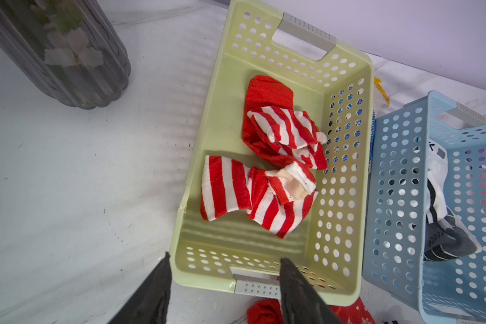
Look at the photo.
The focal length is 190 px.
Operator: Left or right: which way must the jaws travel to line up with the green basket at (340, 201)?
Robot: With respect to the fingers, the green basket at (340, 201) is located on the right.
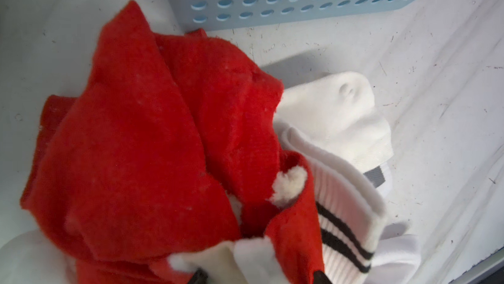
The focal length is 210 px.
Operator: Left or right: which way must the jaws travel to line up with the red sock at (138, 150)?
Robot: With respect to the fingers, the red sock at (138, 150) is located on the left.
